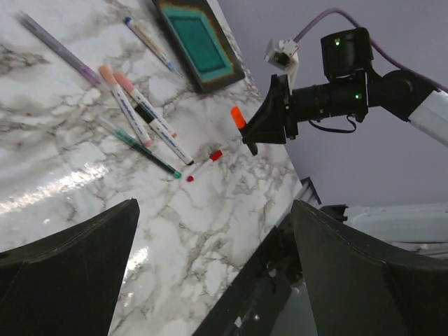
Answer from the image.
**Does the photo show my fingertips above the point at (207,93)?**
no

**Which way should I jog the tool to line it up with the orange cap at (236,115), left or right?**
right

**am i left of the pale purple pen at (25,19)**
no

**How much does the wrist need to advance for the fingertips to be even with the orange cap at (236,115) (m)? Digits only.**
0.319

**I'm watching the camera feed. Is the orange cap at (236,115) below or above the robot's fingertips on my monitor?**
above

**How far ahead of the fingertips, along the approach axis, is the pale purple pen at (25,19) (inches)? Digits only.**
9.6

